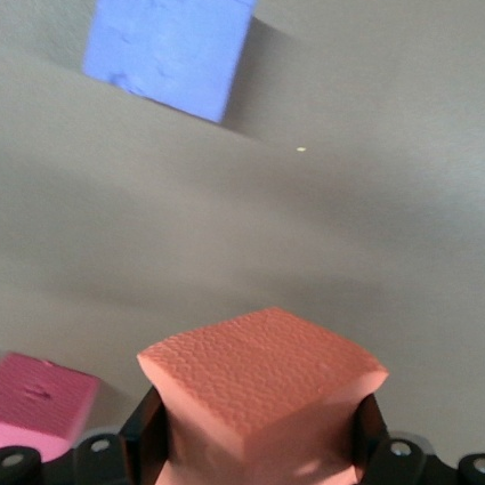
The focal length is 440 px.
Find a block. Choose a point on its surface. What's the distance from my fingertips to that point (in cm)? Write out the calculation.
Where the fingertips would meet: at (262, 419), depth ≈ 16.4 cm
Block: at (168, 31), depth ≈ 18.8 cm
Ahead = object depth - fingertip depth = 18.8 - 16.4 = 2.4 cm
Right of the fingertips ≈ -4.2 cm
Down from the fingertips ≈ -15.7 cm
Distance = √(ahead² + right² + down²) = √(2.4² + (-4.2)² + (-15.7)²) = 16.4 cm
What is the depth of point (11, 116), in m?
0.24
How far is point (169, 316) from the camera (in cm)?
29.3
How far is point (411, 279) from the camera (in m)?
0.30
